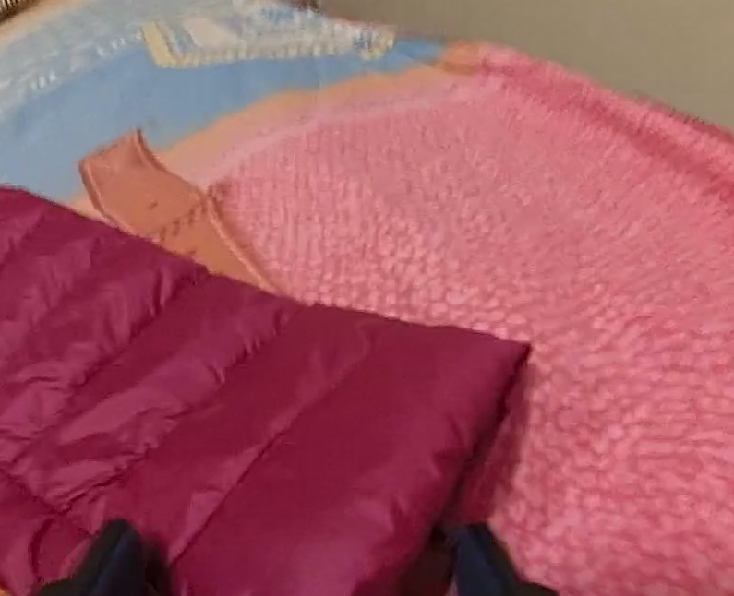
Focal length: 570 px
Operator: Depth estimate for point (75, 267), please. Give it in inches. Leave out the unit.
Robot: 8.2
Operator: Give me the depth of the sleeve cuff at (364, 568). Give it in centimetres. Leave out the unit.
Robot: 10.2
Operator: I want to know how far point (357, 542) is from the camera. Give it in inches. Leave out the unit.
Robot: 4.1
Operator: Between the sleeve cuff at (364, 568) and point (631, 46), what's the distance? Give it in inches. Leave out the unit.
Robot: 43.5
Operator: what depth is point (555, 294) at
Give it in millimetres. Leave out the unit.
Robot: 200
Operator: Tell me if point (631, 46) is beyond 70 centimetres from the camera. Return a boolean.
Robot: true
